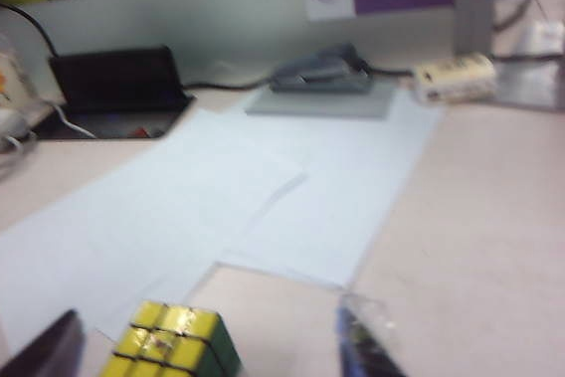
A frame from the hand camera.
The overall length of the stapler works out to 117 mm.
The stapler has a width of 52 mm.
